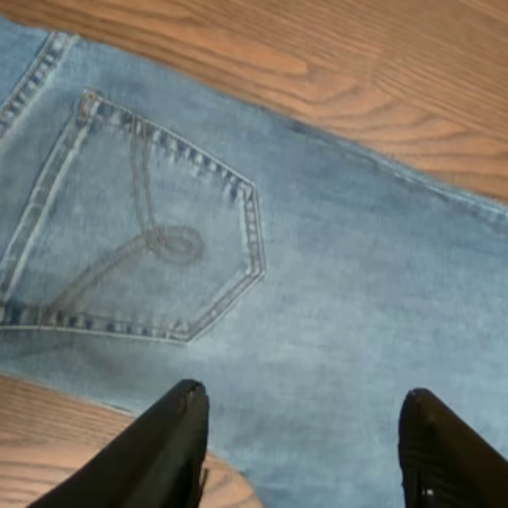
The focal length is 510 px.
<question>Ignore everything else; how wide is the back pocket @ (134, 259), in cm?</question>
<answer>14 centimeters</answer>
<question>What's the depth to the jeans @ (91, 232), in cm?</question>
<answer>32 centimeters</answer>
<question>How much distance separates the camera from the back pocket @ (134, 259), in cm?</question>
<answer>33 centimeters</answer>
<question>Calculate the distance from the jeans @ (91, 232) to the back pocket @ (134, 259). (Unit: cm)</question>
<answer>3 centimeters</answer>
